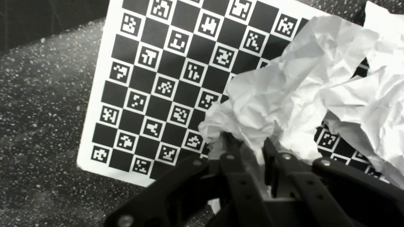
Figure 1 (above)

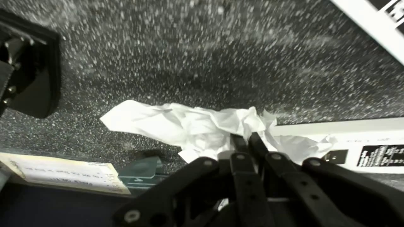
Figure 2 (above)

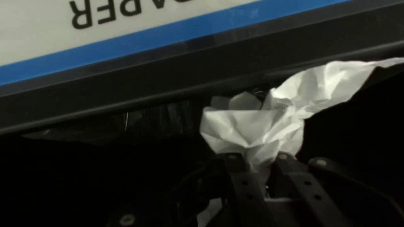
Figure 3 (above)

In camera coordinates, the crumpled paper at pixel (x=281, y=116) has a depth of 5 inches.
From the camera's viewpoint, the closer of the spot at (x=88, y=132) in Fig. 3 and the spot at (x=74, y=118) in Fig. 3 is the spot at (x=74, y=118) in Fig. 3.
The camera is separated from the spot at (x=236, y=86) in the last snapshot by 4 inches.
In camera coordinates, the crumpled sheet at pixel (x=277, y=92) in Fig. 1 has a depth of 6 inches.
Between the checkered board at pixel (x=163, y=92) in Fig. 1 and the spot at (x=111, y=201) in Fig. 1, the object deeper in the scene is the spot at (x=111, y=201) in Fig. 1.
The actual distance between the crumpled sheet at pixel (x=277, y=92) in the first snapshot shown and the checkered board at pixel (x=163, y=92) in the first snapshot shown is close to 4 inches.
